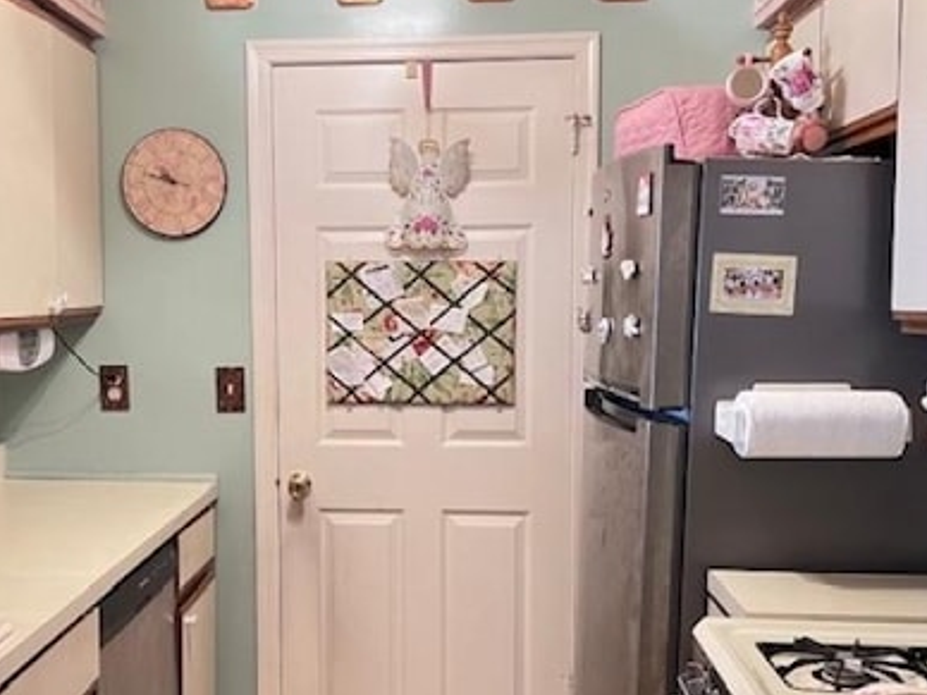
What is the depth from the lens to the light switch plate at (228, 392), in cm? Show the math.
Opposite edges: (230, 366), (231, 414)
Actual size across the view ≈ 13.2 cm
Size in the image = sqrt((231 - 230)^2 + (414 - 366)^2) = 48 px
Focal length ≈ 1090 px
Depth = focal length * actual size / size in the image = 1090 * 13.2 / 48 = 299.8 cm
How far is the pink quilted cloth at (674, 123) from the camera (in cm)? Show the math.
Opposite edges: (613, 123), (731, 122)
Actual size across the view ≈ 24.0 cm
Size in the image = sqrt((731 - 613)^2 + (123 - 122)^2) = 118 px
Depth = focal length * actual size / size in the image = 1090 * 24.0 / 118 = 221.7 cm
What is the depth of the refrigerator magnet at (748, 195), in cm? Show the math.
Opposite edges: (718, 193), (786, 196)
Actual size across the view ≈ 12.0 cm
Size in the image = sqrt((786 - 718)^2 + (196 - 193)^2) = 68 px
Depth = focal length * actual size / size in the image = 1090 * 12.0 / 68 = 192.4 cm
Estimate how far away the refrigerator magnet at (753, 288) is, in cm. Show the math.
Opposite edges: (709, 285), (796, 285)
Actual size across the view ≈ 15.5 cm
Size in the image = 796 - 709 = 87 px
Depth = focal length * actual size / size in the image = 1090 * 15.5 / 87 = 194.2 cm
